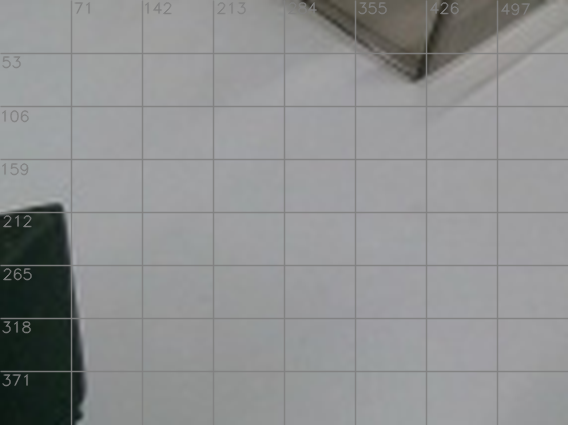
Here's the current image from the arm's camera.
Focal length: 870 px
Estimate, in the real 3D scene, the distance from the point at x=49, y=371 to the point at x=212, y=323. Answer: 3.6 inches
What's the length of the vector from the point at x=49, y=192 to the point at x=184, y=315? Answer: 1.8 inches
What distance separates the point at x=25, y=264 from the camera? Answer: 3.4 inches
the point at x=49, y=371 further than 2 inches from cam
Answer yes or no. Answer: yes
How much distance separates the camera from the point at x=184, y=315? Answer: 7.2 inches
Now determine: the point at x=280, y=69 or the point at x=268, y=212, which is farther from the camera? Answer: the point at x=280, y=69
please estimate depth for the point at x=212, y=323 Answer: 7.2 inches
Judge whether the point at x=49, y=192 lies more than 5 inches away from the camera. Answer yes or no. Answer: yes
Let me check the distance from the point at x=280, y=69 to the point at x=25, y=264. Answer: 6.6 inches
